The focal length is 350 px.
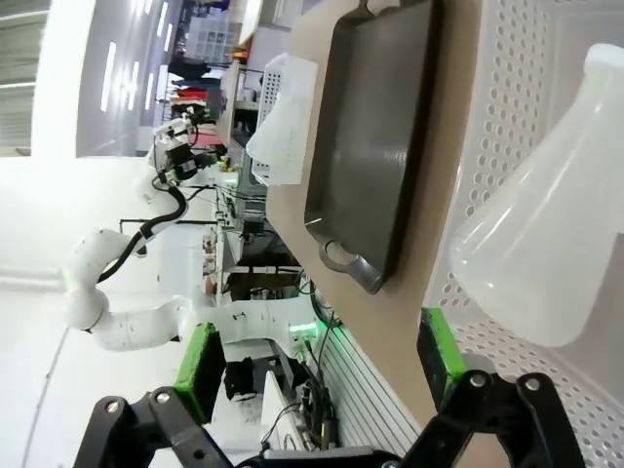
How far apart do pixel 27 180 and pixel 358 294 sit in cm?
496.5

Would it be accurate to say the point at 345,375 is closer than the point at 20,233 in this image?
Yes

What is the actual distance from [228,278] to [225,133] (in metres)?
1.136

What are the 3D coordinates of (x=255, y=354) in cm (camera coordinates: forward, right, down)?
(367.0, -61.2, 120.4)

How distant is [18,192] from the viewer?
350.9 cm

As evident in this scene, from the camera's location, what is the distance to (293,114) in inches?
27.47

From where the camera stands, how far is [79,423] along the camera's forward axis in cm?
233.1

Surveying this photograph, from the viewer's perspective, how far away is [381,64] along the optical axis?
444 millimetres

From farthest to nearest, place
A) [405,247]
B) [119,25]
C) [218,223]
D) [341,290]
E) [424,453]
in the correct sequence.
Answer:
[119,25] → [218,223] → [341,290] → [405,247] → [424,453]

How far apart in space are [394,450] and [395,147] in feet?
1.901

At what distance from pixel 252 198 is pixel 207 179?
361mm

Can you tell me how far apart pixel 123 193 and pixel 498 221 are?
4745 mm

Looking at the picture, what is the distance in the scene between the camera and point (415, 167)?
1.229ft

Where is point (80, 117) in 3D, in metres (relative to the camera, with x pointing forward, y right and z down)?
(3.857, -3.149, -1.705)

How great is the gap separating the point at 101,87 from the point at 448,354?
224.90 inches

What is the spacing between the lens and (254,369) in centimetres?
300.6

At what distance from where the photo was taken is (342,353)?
2.774ft

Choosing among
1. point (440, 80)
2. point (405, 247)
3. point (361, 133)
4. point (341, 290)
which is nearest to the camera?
point (440, 80)

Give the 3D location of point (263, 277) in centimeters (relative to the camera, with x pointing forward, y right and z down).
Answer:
(284.3, -39.5, 27.8)

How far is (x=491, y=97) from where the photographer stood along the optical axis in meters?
0.203

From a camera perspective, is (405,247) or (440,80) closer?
(440,80)

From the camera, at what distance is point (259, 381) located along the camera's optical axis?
300.4cm

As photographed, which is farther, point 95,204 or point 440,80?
point 95,204
